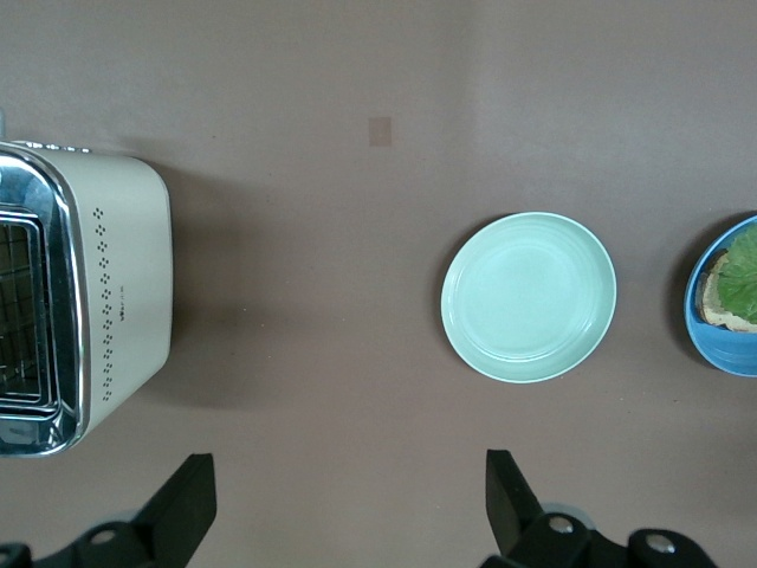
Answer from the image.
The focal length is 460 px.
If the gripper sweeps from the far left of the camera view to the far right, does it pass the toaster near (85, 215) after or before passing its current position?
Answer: Before
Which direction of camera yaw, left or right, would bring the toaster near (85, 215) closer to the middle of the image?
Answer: Left
